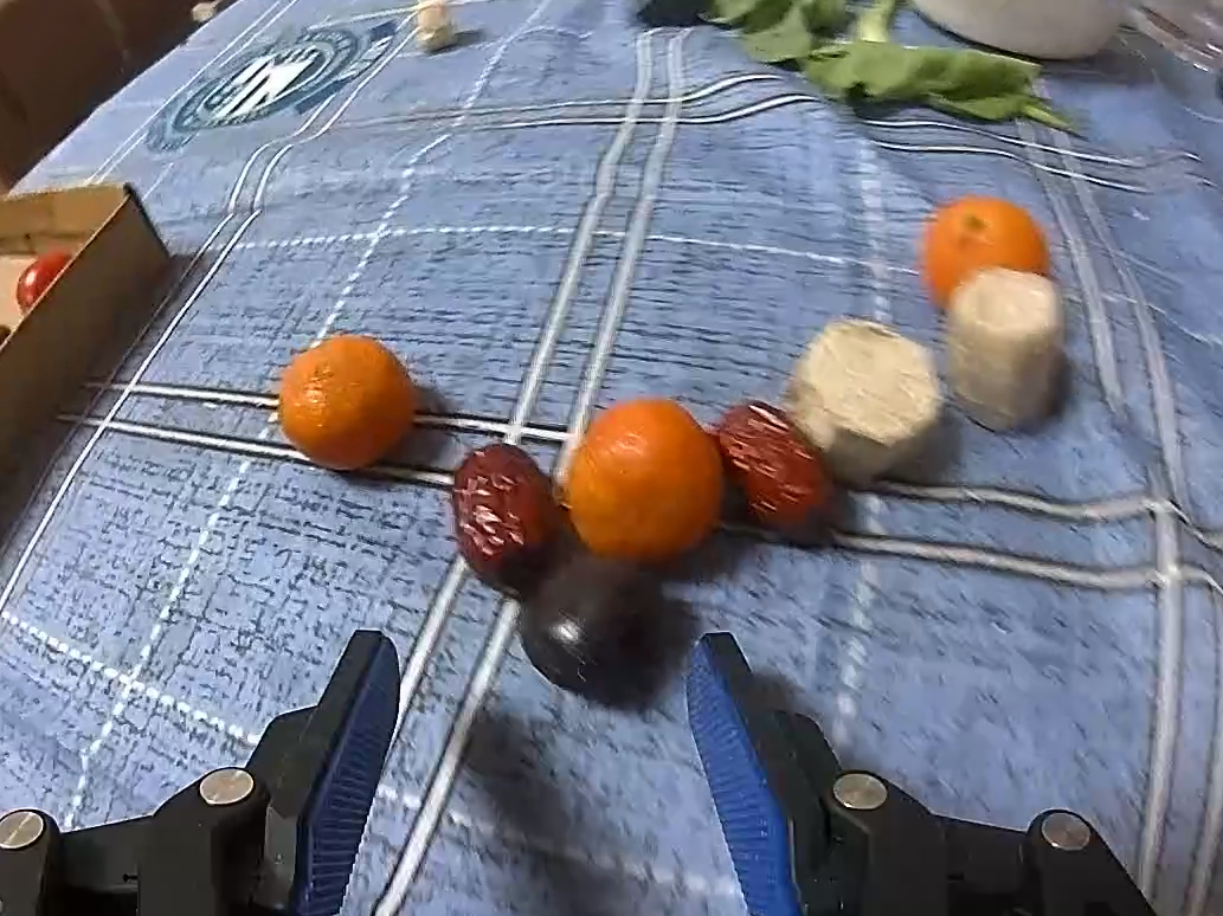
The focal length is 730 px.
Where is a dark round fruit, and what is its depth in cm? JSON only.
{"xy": [586, 637], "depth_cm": 12.1}
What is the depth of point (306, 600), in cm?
15.5
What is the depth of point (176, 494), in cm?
18.2
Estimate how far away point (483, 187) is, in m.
0.226
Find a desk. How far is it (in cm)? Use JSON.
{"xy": [1074, 737], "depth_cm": 10.0}
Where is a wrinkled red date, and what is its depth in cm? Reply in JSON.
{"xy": [503, 509], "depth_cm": 14.0}
